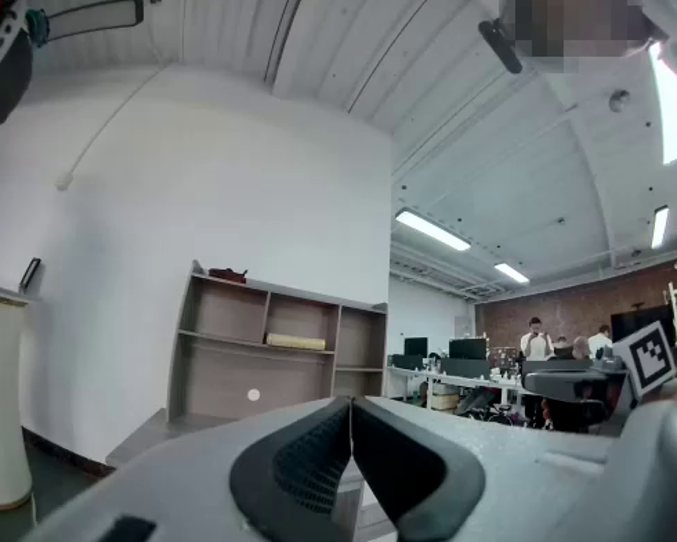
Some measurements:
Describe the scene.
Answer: A gripper with dark fingers points into a room with white walls and a white ceiling. A shelf unit with a few items stands against the wall, and people are near desks with monitors in the background on the right. A brick wall is visible behind them.
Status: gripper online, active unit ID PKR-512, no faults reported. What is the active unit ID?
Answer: PKR-512
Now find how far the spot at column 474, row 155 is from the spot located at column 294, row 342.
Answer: I'd say 2.34 m.
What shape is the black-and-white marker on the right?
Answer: Square, tilted at an angle
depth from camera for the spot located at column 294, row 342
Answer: Roughly 0.75 m from the viewpoint.
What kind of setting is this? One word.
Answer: Office
